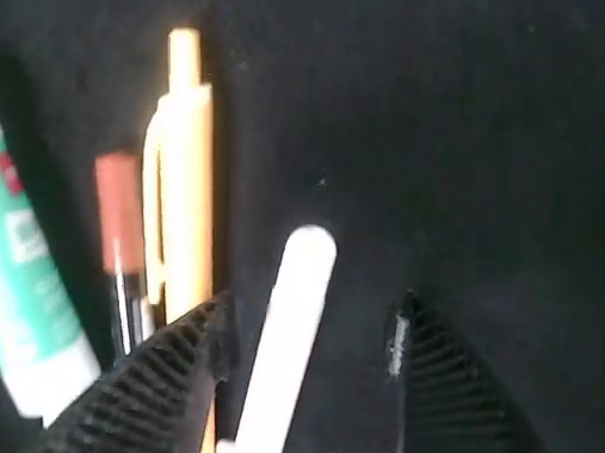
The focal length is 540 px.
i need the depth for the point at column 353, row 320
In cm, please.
Depth: 13.6 cm.
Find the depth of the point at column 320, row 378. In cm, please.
The point at column 320, row 378 sits about 14.2 cm away.
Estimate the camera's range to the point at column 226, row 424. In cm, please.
Its depth is about 14.1 cm.
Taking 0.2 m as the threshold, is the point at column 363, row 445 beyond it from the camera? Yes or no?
No.
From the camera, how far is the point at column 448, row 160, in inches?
Approximately 4.8 in.
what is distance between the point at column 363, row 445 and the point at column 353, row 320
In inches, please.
~1.5 in
